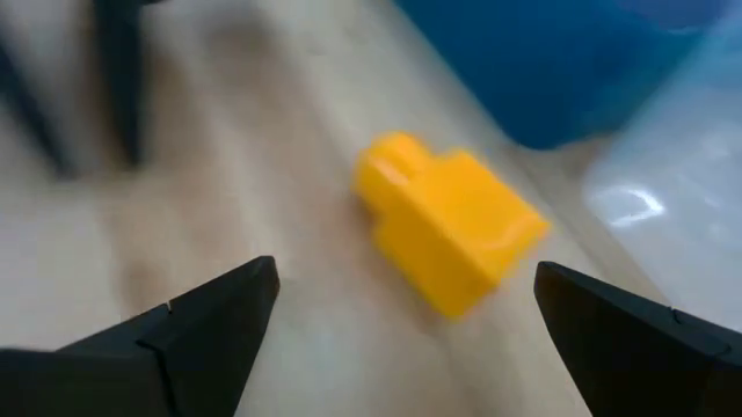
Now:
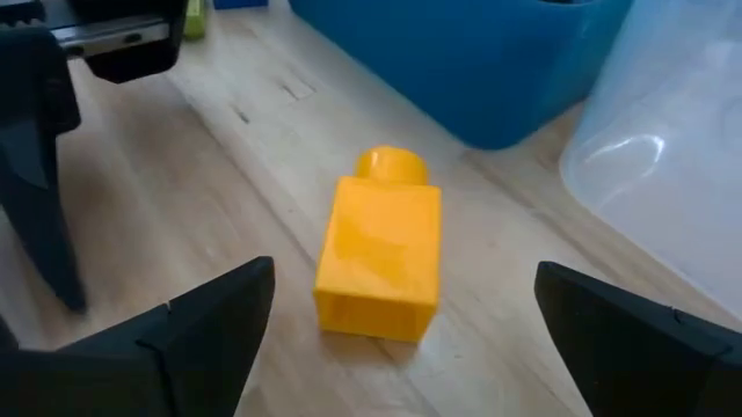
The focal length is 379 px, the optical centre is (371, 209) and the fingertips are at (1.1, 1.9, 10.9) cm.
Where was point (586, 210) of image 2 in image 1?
[597, 221]
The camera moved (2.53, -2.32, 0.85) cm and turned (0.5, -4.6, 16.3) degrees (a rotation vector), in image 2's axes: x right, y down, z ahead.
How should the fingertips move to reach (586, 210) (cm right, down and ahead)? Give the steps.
Match in image 1: (597, 221)
Lens distortion: small
Corrected for the turn = (597, 221) rotated by (-0.5, 4.6, -16.3) degrees = (634, 153)
Disparity in y = 153 − 210 = -57 px
Pixels from centre = 153 − 209 = -56 px
Depth = (focal length × move down − pixels from centre × move ahead) / disparity = (379 × (-2.32) − (-56) × 0.85) / (-57) = (-879.28 − (-47.6)) / (-57) = -831.68 / (-57) = 14.6 cm
Right of the camera = (x − centre x) × depth / focal length = (586 − 371) × 14.6 / 379 = 8.3 cm
Down from the camera = (y − centre y) × depth / focal length = (210 − 209) × 14.6 / 379 = 0.0 cm
Offset = (right, down, depth) − fingertips = (8.3, 0.0, 14.6) − (1.1, 1.9, 10.9) = (7.2, -1.9, 3.7) cm
Between the fingers? no
